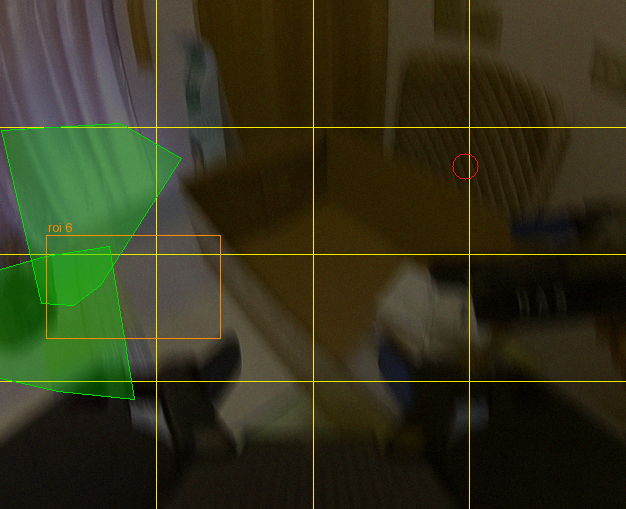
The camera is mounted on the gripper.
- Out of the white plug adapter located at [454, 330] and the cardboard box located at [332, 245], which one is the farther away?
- The cardboard box.
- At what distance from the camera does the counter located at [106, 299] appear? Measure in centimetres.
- 38.9 cm.
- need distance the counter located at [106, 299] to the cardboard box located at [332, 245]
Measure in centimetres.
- 31.6 cm.
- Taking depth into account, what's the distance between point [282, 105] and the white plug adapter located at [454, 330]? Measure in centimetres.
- 57.7 cm.
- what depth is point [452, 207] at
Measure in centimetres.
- 32.0 cm.
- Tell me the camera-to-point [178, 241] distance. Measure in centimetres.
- 46.8 cm.
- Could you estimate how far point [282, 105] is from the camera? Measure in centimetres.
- 66.3 cm.
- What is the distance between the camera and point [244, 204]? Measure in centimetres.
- 41.6 cm.
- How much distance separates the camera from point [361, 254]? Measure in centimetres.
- 43.4 cm.
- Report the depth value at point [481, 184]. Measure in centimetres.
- 66.5 cm.
